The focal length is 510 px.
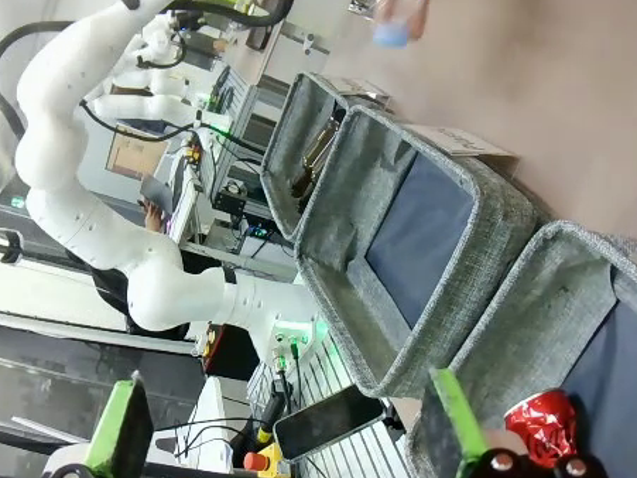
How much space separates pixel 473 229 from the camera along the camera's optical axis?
383 mm

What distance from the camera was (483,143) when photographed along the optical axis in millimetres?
516

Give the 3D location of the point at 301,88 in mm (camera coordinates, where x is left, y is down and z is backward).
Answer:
(27, -268, -884)

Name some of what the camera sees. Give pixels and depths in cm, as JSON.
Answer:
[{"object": "basket", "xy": [554, 284], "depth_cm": 35.4}, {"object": "red can", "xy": [543, 423], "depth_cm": 31.5}]

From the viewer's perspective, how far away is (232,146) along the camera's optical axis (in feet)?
7.49

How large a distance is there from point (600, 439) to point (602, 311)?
0.304 feet

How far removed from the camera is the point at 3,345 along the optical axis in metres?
3.09

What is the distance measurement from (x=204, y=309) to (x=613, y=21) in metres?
0.88

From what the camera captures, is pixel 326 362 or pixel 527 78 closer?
pixel 527 78

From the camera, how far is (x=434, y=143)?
47.0cm

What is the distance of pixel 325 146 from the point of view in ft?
2.95

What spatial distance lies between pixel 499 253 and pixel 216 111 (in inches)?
90.15

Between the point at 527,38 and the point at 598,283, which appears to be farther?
the point at 527,38

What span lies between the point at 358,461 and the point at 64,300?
135.82 inches

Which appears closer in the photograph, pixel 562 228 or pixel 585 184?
pixel 562 228

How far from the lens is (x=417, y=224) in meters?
0.60

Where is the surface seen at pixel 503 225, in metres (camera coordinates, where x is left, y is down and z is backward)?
(-0.147, -0.011, -0.389)

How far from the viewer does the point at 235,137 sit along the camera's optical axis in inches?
88.86
